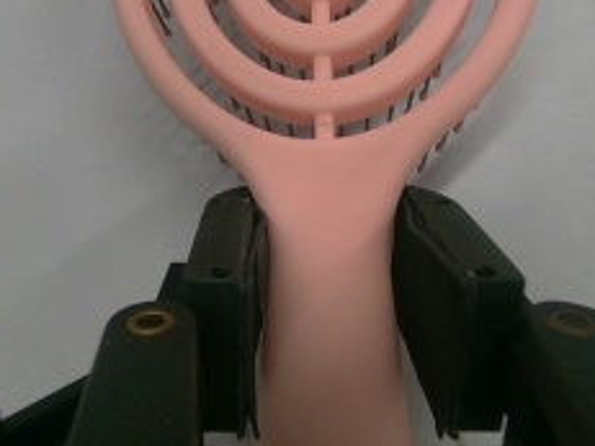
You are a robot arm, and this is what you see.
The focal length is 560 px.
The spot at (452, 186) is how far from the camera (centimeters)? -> 12.0 cm
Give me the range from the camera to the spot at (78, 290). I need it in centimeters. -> 11.2 cm
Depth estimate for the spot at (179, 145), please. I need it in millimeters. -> 121 mm
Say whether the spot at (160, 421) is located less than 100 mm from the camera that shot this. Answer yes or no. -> yes
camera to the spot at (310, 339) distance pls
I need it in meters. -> 0.080 m
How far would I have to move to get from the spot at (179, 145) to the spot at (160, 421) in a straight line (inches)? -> 3.1 in
